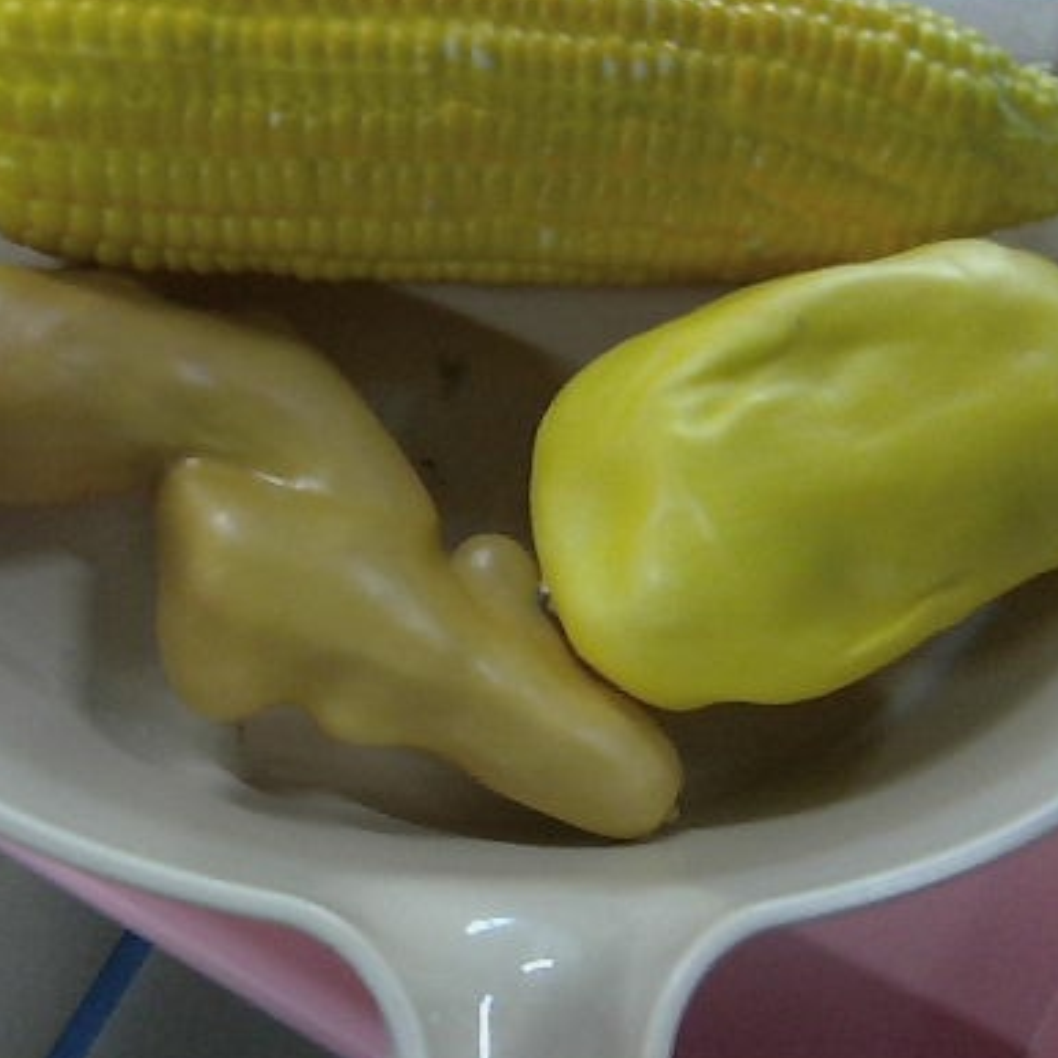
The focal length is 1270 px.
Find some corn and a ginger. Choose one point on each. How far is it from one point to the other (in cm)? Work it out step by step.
Corn: pixel (511, 116), depth: about 17.0 cm
Ginger: pixel (343, 596), depth: about 17.2 cm
Gap across the image: about 6.8 cm
Depth gap = 17.2 - 17.0 = 0.2 cm
Total distance = sqrt(gap across the image^2 + depth gap^2) = sqrt(6.8^2 + 0.2^2) = 6.8 cm
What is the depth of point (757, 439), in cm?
16.1
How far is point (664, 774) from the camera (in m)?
0.177
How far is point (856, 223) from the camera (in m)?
0.185
